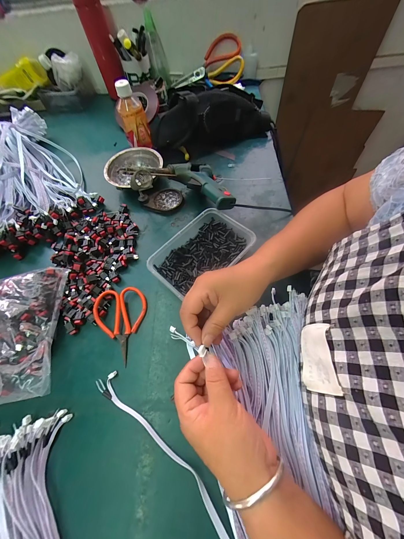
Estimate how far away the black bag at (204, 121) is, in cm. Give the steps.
Edges: (151, 129), (269, 115)
Actual size ≈ 27.2 cm
Size in pixels = √((269 - 151)² + (129 - 115)²) = 119 px
Focal length ≈ 210 px
Depth = focal length × actual size / size in pixels = 210 × 27.2 / 119 = 48.0 cm
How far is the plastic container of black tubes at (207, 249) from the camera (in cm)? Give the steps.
Edges: (166, 287), (240, 223)
Actual size ≈ 16.9 cm
Size in pixels = √((240 - 166)² + (287 - 223)²) = 98 px
Depth = focal length × actual size / size in pixels = 210 × 16.9 / 98 = 36.2 cm
